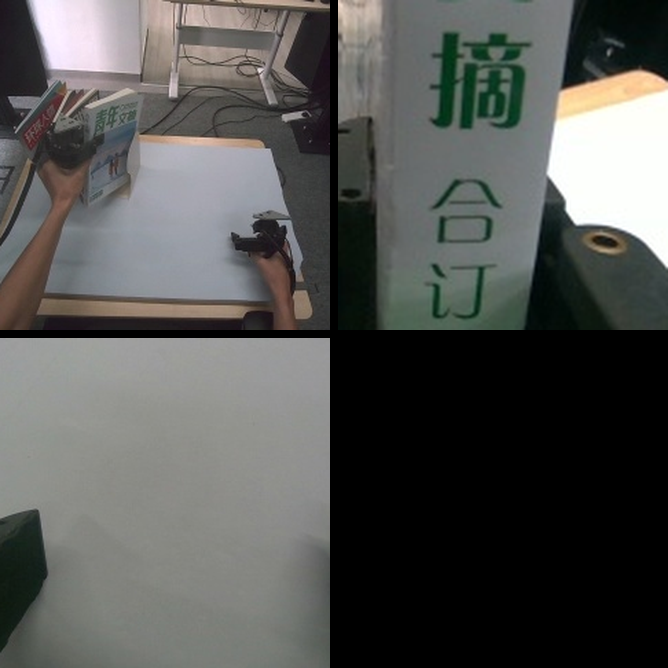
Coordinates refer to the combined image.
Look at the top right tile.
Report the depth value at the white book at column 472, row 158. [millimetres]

~66 millimetres

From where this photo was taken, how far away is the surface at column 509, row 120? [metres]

~0.065 metres

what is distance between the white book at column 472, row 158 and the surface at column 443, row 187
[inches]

~0.2 inches

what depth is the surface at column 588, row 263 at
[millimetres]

~77 millimetres

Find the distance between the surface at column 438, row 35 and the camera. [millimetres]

~59 millimetres

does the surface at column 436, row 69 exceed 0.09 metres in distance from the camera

No

